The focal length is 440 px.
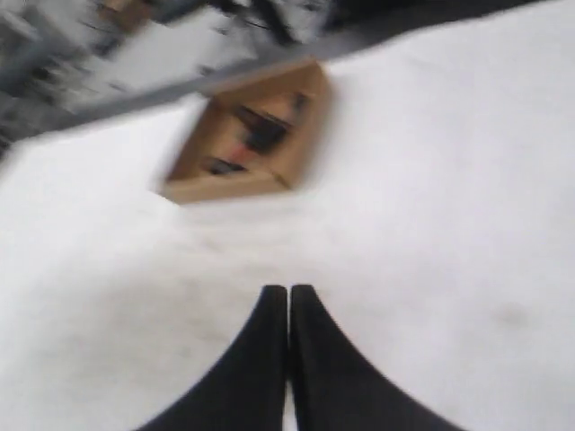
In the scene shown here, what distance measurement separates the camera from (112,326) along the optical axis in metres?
0.42

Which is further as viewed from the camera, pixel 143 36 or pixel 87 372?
pixel 143 36

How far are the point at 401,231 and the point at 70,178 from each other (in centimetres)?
52.8

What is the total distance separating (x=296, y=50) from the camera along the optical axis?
0.56 meters

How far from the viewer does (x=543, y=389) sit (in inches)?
9.33

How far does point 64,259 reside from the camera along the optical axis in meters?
0.53

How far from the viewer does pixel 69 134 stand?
2.540 ft

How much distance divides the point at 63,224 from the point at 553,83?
572 mm

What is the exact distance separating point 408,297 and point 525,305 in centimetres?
7.0

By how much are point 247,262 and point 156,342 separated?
0.336ft

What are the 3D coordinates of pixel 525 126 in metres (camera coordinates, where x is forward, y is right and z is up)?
(0.330, 0.176, 0.052)

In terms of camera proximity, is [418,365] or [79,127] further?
[79,127]

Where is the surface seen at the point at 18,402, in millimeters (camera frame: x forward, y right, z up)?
(408, -250, -192)

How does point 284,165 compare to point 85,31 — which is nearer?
point 284,165

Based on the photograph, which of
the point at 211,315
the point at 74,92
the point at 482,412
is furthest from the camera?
the point at 74,92

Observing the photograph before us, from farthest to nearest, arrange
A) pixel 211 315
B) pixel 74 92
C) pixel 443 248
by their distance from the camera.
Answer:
pixel 74 92
pixel 211 315
pixel 443 248

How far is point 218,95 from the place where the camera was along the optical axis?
53.2 cm

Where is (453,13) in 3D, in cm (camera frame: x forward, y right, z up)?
(43.8, 16.3, 18.0)

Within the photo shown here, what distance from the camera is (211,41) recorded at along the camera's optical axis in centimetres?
246.4

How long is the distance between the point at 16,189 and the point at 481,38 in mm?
721

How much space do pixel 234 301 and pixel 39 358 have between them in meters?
0.22

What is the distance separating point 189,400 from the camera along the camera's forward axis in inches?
2.63

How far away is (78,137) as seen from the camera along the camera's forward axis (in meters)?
0.74
